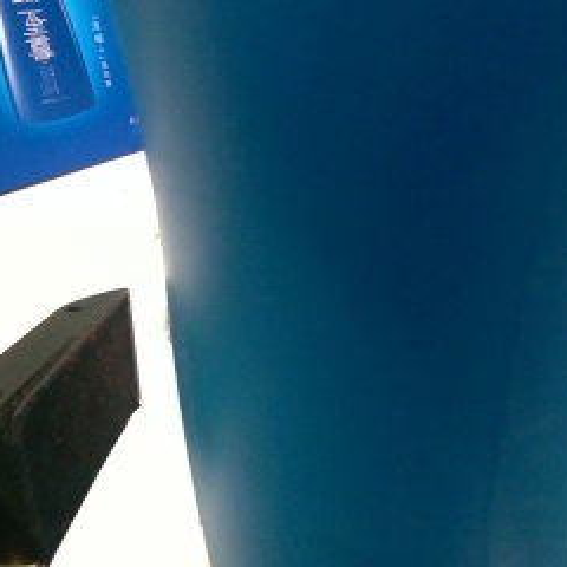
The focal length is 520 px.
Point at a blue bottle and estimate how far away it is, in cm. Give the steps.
Pixel: (36, 41)
Edge pixels: (3, 65), (79, 46)
Span in the image = √((79 - 3)² + (65 - 46)²) = 78 px
Physical span ≈ 6.0 cm
Depth = focal length × physical span / span in the image = 520 × 6.0 / 78 = 40.0 cm
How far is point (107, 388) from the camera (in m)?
0.086
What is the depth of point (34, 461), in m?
0.064
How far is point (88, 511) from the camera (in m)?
0.148
